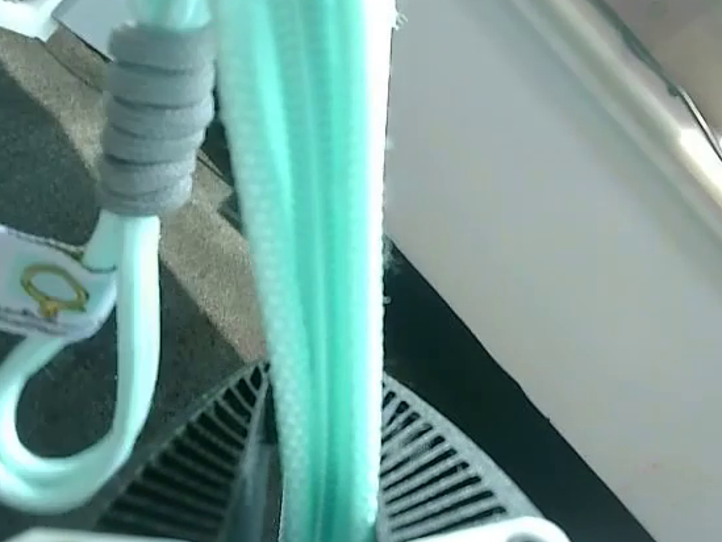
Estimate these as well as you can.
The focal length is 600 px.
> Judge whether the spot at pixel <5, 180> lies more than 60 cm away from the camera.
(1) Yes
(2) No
2
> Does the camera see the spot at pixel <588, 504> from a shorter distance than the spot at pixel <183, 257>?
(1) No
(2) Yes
1
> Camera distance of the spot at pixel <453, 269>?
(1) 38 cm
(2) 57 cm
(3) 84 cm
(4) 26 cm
2
